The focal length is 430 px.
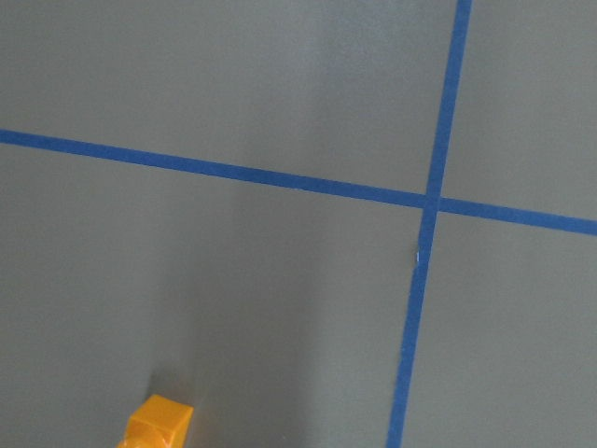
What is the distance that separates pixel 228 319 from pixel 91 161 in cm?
15.4

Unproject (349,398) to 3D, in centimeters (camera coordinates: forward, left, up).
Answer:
(30.5, -3.5, -12.4)

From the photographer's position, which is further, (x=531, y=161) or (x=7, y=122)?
(x=7, y=122)

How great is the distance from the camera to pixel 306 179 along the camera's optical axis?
30.9cm

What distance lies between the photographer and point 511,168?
30.1cm

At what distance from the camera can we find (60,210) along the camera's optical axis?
1.047 feet

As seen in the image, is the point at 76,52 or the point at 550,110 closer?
the point at 550,110

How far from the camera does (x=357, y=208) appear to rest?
0.31 metres

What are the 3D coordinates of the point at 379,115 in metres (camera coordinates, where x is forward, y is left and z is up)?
(0.307, -0.057, 0.076)

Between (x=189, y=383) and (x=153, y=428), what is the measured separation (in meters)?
0.04

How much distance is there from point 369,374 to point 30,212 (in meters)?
0.28

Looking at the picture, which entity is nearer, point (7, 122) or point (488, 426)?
point (488, 426)

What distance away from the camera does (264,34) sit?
1.025 feet

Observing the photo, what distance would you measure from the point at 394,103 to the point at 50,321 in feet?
0.97

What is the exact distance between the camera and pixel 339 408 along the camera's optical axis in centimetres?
30.5

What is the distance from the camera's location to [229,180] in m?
0.31

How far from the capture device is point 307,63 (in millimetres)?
310

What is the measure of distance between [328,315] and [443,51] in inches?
8.00

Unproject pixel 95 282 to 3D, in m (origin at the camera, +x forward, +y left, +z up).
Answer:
(0.317, 0.150, -0.044)

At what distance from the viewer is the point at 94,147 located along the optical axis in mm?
318

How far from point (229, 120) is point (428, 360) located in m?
0.22
